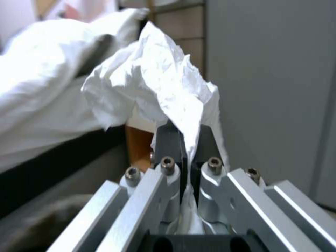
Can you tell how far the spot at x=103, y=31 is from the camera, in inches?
around 37.9 inches

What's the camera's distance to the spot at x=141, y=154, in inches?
around 42.9 inches

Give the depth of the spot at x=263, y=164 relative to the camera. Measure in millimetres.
around 893 millimetres

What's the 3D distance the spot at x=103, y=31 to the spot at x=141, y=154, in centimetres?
around 58.7 centimetres

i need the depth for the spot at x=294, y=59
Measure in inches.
around 27.8 inches

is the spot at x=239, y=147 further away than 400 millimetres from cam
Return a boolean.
true

